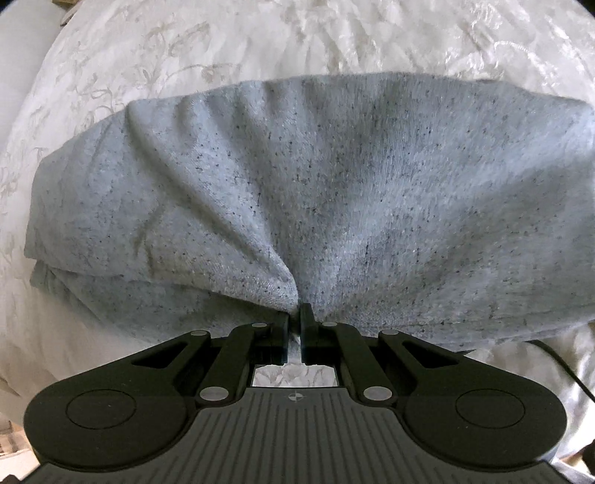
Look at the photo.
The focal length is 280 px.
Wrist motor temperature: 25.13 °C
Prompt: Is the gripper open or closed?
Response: The gripper is closed.

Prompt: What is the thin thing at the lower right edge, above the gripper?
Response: A black cable

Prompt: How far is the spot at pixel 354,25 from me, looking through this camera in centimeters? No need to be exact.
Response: Looks like 18 centimetres.

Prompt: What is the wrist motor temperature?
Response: The wrist motor temperature is 25.13 °C.

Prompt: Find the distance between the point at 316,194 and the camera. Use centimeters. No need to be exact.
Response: Roughly 15 centimetres from the viewpoint.

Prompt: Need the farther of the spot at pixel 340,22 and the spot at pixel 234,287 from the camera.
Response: The spot at pixel 340,22.

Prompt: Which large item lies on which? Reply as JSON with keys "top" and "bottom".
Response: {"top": "grey cloth", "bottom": "cream patterned fabric"}

